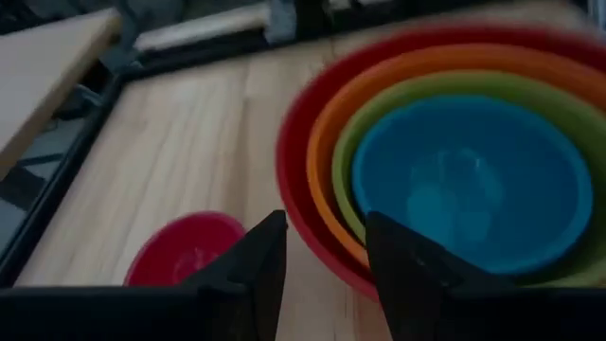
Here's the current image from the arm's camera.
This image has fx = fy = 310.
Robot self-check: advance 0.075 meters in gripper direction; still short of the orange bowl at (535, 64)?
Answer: Yes.
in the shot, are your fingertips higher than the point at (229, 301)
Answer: Yes.
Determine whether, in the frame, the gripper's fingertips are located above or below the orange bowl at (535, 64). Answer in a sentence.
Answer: In the frame, the gripper's fingertips are below the orange bowl at (535, 64).
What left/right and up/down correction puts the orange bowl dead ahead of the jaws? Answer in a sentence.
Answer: The horizontal and vertical correction to target the orange bowl is 0.164 meters right and 0.054 meters up.
